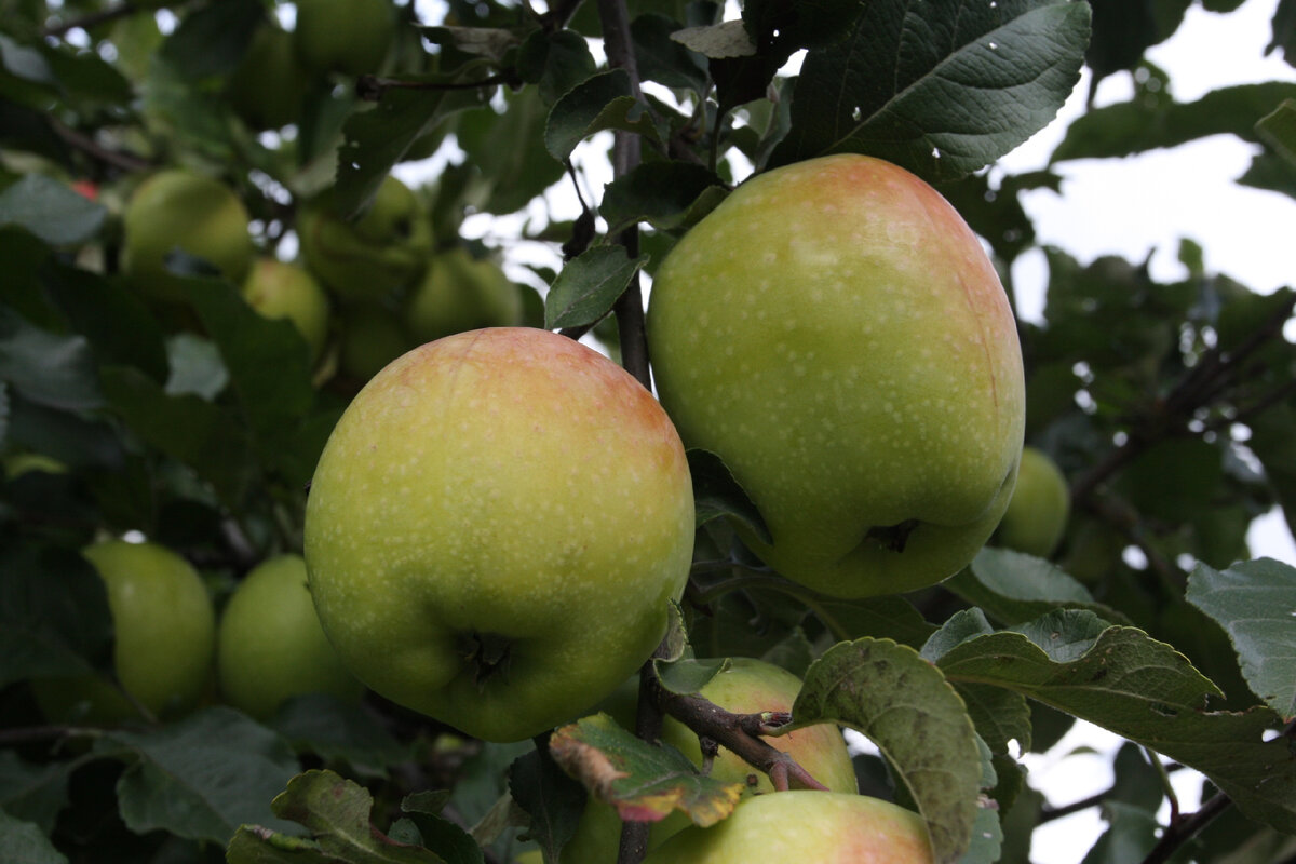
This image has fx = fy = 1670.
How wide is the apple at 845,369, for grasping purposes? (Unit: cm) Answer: 8.4 centimetres
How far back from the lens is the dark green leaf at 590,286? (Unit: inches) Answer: 13.0 inches
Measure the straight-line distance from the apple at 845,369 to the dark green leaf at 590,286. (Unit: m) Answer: 0.056 metres
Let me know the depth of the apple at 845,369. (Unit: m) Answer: 0.308 metres
